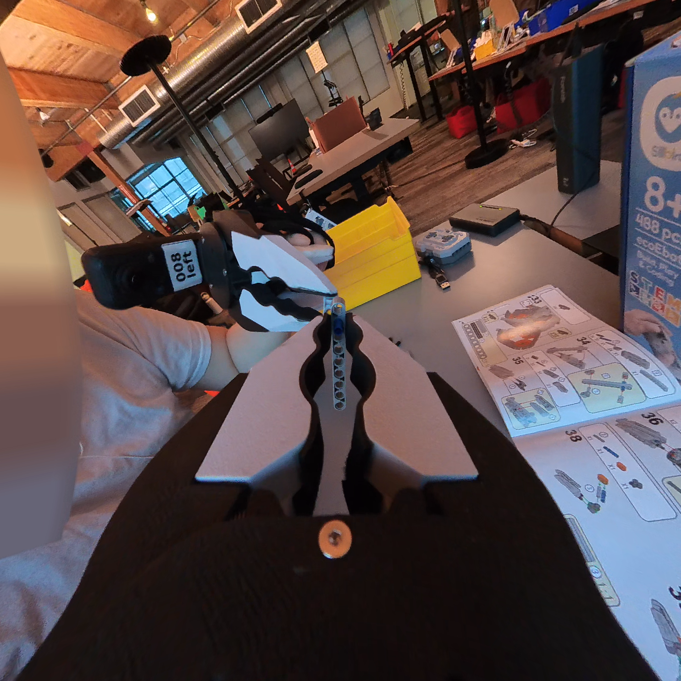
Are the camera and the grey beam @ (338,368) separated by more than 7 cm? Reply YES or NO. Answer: YES
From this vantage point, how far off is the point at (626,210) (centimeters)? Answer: 19.7 cm
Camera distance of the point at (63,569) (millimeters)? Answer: 230 mm
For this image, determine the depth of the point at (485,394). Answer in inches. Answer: 11.9 in
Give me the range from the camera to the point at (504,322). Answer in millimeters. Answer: 355 mm
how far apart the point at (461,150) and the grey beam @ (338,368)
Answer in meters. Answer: 4.238 m
